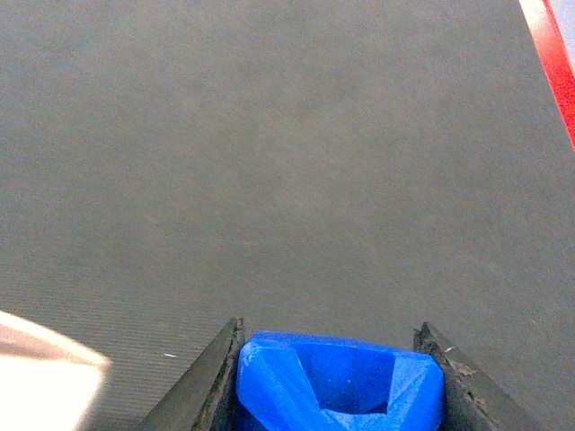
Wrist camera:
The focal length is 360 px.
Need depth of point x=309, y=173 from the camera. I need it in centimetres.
32.3 cm
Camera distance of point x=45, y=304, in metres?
0.275 m
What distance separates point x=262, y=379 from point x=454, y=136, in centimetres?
32.6 cm
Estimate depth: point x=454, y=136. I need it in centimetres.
33.6 cm
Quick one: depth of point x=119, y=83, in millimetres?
401 mm
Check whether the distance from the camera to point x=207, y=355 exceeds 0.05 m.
yes
